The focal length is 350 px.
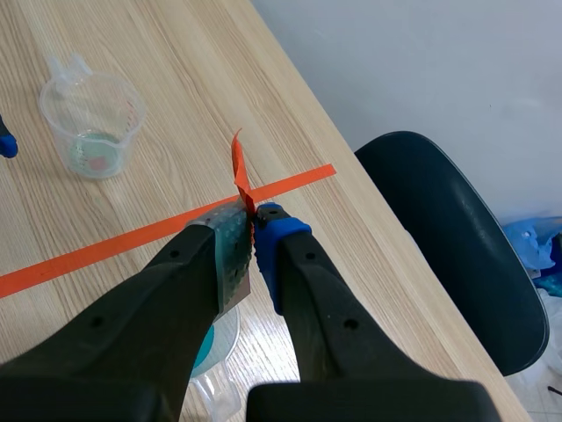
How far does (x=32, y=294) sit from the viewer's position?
1.046 ft

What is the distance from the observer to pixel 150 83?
48.6cm

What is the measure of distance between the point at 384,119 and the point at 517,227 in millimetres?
985

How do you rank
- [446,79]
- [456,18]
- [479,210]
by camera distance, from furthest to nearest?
[446,79], [456,18], [479,210]

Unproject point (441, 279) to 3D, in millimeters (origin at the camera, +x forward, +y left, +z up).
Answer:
(578, -262, -119)

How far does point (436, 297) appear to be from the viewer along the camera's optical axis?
53.4cm

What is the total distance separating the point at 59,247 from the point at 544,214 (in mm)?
1916

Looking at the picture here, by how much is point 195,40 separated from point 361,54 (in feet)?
1.872

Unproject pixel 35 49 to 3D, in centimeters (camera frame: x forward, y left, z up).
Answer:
(43.4, 32.1, 20.4)

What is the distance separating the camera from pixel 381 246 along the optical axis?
0.531 meters

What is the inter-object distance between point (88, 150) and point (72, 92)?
14.5 centimetres

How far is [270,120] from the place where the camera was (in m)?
0.550

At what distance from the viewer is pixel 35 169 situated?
14.57 inches

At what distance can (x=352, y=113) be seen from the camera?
45.60 inches

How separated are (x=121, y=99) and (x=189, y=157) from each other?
4.22 inches

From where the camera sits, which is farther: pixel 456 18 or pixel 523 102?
pixel 523 102

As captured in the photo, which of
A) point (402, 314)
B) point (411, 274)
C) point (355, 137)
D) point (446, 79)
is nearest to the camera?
point (402, 314)

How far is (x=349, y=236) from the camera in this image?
0.514 m

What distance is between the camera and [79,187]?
38.0 centimetres

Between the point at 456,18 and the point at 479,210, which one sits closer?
the point at 479,210

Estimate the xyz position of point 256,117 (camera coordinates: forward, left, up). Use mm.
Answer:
(542, 46, 144)

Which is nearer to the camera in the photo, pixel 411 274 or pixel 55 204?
pixel 55 204

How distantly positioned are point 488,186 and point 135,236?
1.483 meters
